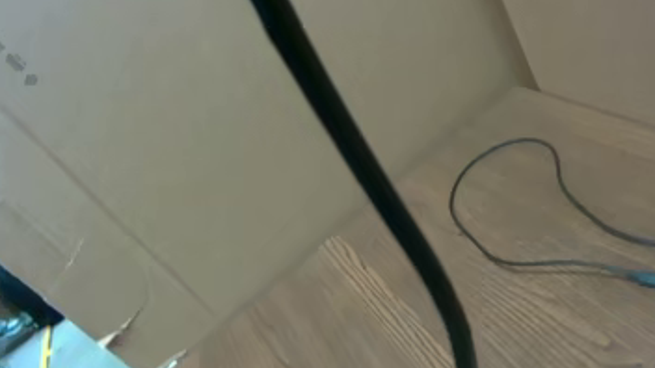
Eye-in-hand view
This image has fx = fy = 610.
[INFO] camera-to-spot at pixel 618,123 distance: 77.1 cm
[INFO] camera-to-spot at pixel 272,105 distance: 85.9 cm
[INFO] camera-to-spot at pixel 60,227 distance: 81.0 cm
